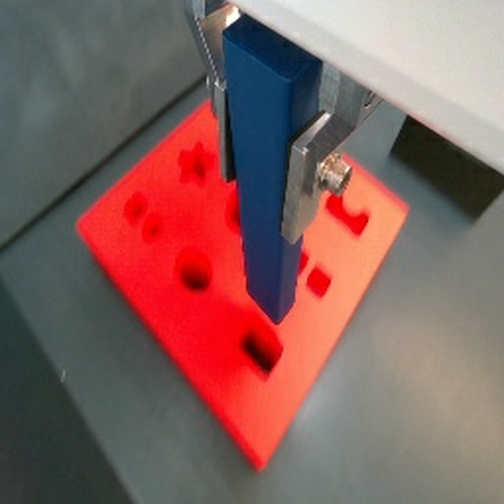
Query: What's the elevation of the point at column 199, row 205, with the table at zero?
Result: 1.9 inches
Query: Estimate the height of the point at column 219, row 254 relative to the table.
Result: 1.9 inches
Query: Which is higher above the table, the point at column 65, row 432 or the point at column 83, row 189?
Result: the point at column 65, row 432
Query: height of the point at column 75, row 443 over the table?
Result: 0.9 inches
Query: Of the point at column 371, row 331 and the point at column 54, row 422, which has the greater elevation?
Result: the point at column 54, row 422
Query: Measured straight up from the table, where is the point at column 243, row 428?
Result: 1.9 inches
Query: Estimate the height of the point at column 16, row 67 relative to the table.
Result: 3.2 inches
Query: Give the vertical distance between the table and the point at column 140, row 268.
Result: 1.9 inches
